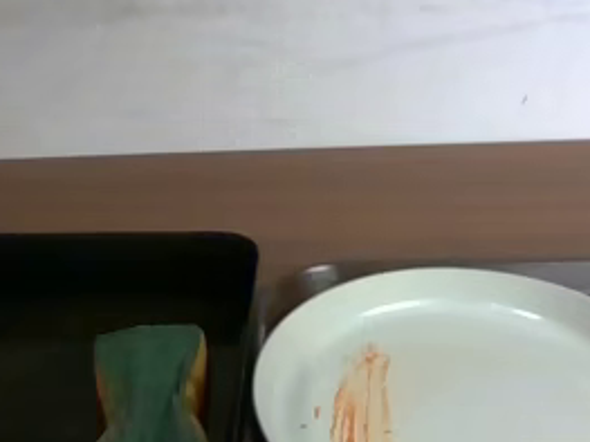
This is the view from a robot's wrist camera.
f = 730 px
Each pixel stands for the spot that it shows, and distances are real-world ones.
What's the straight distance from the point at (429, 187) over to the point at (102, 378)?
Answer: 12 in.
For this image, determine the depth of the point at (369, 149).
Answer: 24 in.
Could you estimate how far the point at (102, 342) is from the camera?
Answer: 13 in.
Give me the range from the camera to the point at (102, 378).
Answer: 12 in.
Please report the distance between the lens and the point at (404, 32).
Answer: 23 in.
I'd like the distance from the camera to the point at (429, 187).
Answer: 22 in.
